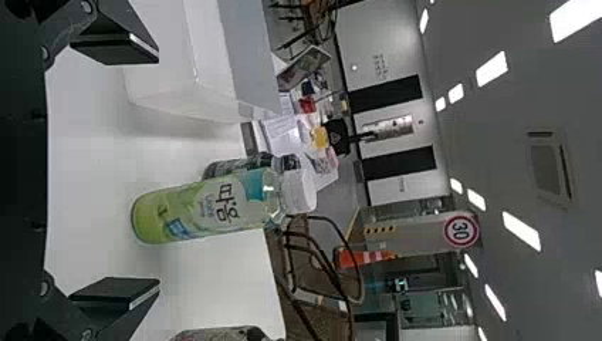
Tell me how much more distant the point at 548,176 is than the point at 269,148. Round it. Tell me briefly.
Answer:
Just about 2.1 m.
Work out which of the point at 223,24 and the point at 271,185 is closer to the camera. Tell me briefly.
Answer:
The nearer one is the point at 271,185.
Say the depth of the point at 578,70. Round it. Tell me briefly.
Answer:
It's roughly 2.5 m from the lens.
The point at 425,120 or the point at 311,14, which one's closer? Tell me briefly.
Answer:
Pretty sure it's the point at 311,14.
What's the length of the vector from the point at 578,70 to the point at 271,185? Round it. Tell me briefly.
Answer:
3.2 m or so.
